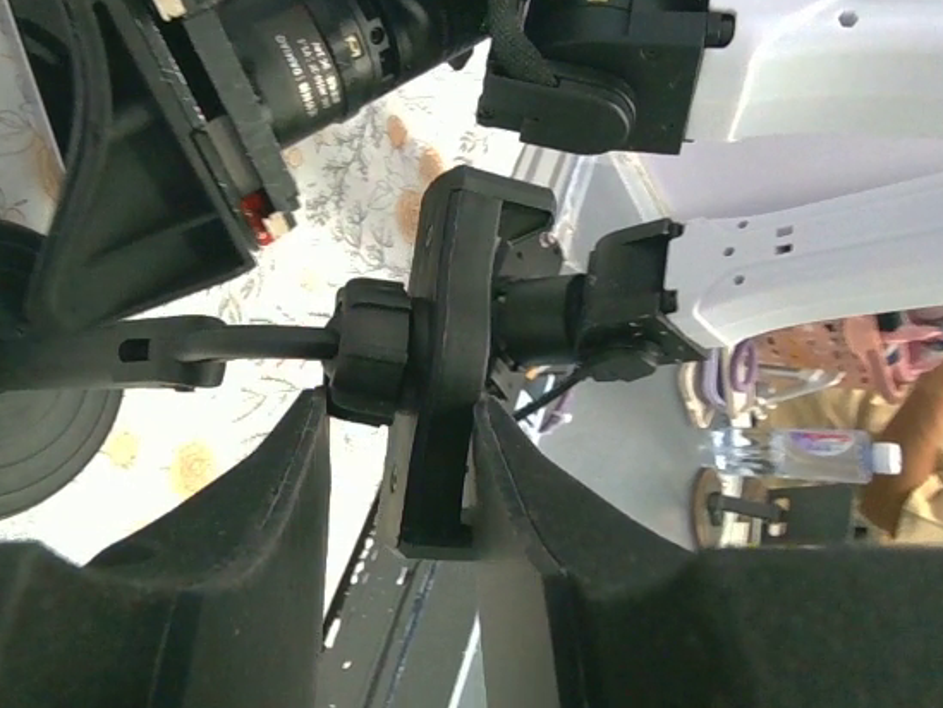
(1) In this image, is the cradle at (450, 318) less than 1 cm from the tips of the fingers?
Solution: no
